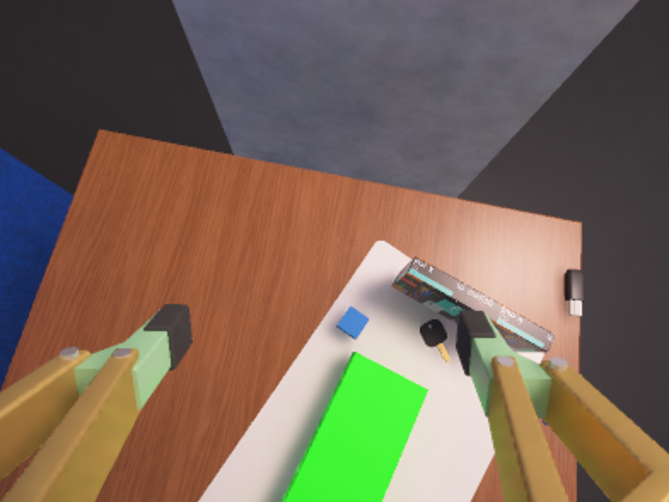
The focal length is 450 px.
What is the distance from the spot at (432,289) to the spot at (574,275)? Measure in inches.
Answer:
roughly 7 inches
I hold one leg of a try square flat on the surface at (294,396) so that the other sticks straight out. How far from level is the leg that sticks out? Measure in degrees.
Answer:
roughly 90 degrees
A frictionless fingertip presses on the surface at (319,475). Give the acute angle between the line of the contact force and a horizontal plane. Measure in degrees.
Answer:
roughly 90 degrees
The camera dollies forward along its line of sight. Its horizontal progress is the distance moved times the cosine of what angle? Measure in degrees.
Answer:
roughly 77 degrees
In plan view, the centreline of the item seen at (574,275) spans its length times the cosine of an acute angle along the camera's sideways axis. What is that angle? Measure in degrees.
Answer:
roughly 83 degrees
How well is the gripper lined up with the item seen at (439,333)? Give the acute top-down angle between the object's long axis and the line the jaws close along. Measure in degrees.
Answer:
roughly 63 degrees
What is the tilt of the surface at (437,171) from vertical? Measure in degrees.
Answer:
roughly 0 degrees
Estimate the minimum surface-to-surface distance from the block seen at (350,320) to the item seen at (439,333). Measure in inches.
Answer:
roughly 2 inches
